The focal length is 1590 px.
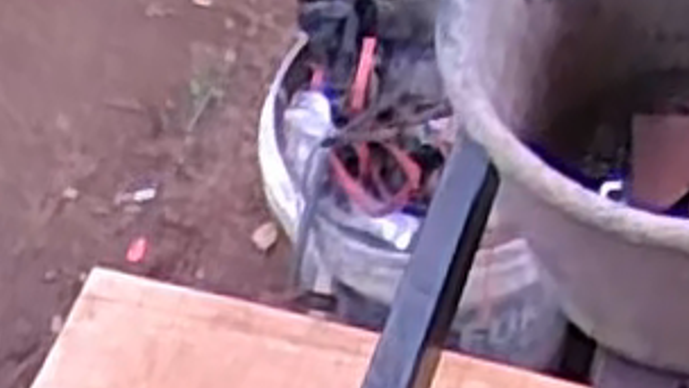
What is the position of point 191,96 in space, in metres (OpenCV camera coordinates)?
(-0.180, -0.115, 1.875)

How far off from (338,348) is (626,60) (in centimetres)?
47.1

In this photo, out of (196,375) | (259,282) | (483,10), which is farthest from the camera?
(259,282)

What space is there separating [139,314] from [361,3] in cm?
33.1

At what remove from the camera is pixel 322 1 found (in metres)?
1.39

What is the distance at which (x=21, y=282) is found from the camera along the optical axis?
174.7 centimetres

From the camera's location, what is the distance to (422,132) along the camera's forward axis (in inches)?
54.31

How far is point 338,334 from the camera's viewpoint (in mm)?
1354

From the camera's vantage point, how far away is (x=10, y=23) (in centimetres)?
186.1

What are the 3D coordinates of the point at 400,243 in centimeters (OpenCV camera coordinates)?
(4.6, 4.1, 131.4)

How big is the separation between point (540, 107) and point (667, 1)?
0.10 meters

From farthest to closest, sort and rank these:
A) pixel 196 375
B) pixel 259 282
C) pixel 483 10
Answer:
pixel 259 282
pixel 196 375
pixel 483 10

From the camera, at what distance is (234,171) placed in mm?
1831

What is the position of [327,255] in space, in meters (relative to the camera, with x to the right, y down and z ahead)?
(-0.014, 0.051, 1.338)

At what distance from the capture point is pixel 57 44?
1.87 m

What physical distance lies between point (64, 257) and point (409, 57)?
53.6 centimetres

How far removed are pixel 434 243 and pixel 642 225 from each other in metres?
0.30

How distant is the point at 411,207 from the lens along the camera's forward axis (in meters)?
1.33

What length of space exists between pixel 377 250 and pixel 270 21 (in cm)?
63.7

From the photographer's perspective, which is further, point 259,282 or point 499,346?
point 259,282

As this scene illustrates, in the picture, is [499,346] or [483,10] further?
[499,346]

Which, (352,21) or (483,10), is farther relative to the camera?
(352,21)

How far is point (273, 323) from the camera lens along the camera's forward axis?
4.459 feet
